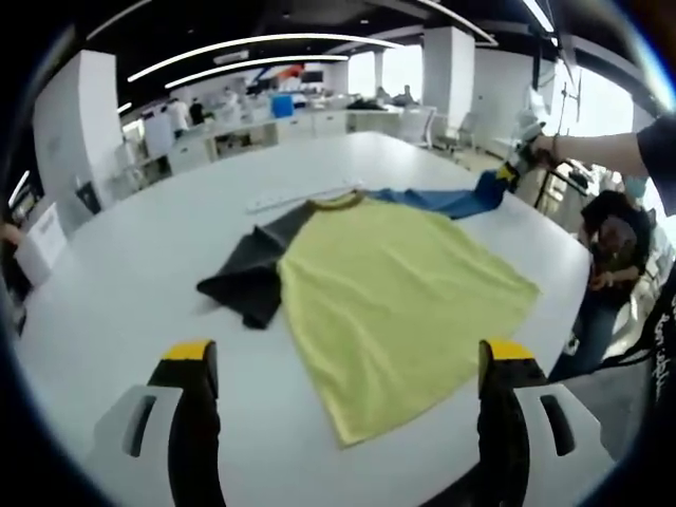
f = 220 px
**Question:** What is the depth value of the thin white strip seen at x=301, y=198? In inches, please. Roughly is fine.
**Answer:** 20

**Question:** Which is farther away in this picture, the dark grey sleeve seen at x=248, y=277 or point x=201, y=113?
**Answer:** point x=201, y=113

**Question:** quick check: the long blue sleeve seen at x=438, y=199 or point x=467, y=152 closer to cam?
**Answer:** long blue sleeve seen at x=438, y=199

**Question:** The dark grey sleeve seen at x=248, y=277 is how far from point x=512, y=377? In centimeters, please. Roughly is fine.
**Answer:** 30

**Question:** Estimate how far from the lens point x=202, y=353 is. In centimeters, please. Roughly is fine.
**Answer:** 8

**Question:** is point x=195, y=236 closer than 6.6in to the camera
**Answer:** no

